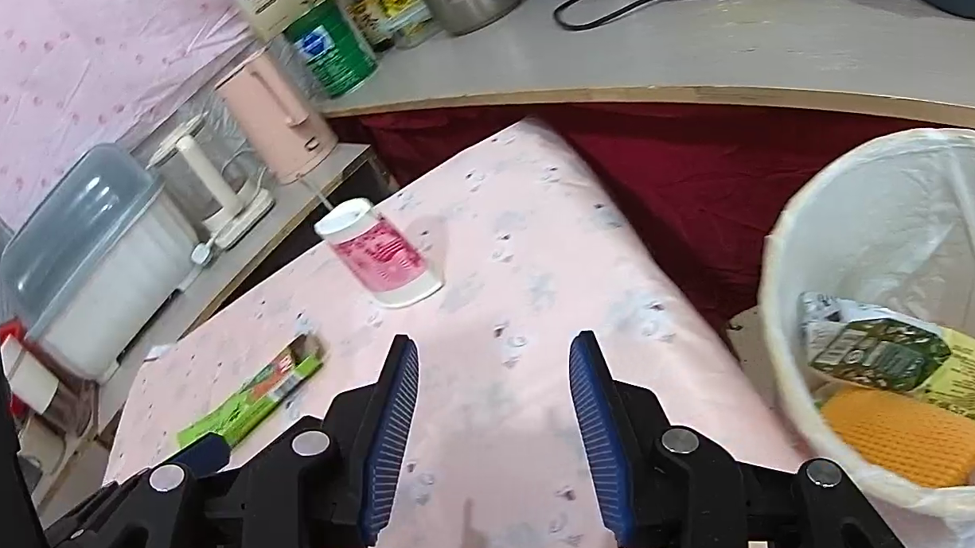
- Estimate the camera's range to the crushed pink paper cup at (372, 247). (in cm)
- 35.9 cm
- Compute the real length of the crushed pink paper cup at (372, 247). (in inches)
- 3.9 in
